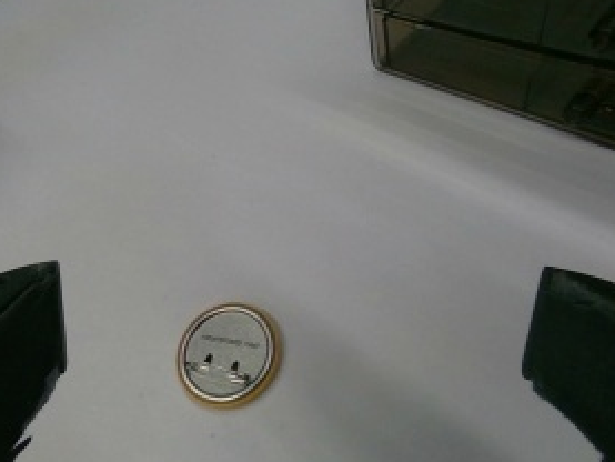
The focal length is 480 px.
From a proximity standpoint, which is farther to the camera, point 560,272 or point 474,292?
point 474,292

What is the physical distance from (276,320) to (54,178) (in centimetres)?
18.2

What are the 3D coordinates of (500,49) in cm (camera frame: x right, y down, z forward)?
(7.8, -7.4, 21.2)

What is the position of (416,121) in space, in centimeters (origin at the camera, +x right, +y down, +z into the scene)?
(5.1, -5.3, 24.1)

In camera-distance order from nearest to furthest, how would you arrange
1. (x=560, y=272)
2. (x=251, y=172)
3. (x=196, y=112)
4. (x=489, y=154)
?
(x=560, y=272) < (x=489, y=154) < (x=251, y=172) < (x=196, y=112)

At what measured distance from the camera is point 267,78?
0.287 metres

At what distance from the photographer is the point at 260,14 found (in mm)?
327

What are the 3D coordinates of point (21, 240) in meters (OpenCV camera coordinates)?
(-0.166, 0.006, 0.260)

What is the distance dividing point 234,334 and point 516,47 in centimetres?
16.3

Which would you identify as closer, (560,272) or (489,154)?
(560,272)

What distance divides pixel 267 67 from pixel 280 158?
3.03 inches

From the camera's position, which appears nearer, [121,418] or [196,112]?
[121,418]

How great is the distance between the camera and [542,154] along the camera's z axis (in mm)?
215

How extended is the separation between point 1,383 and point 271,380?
13.4 cm

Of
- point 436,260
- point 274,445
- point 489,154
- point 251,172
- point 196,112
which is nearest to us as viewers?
point 274,445

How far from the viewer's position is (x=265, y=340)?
19.3cm

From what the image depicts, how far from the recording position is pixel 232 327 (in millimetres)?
200

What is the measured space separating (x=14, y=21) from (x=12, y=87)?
120mm

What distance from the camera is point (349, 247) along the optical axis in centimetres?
21.0

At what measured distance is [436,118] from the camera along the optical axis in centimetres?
24.0

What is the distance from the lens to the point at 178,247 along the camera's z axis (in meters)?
0.231

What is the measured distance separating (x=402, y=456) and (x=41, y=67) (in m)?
0.381

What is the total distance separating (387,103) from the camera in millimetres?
252
